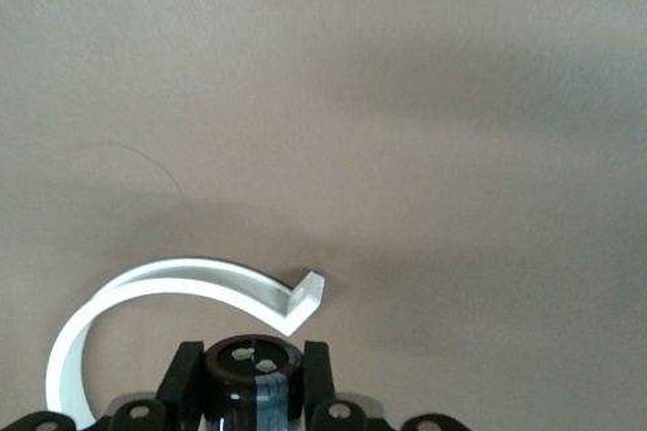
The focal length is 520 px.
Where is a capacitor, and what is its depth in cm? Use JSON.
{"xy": [249, 422], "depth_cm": 13.3}
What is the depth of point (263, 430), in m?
0.134
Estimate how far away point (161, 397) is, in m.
0.126
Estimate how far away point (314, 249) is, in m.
0.258
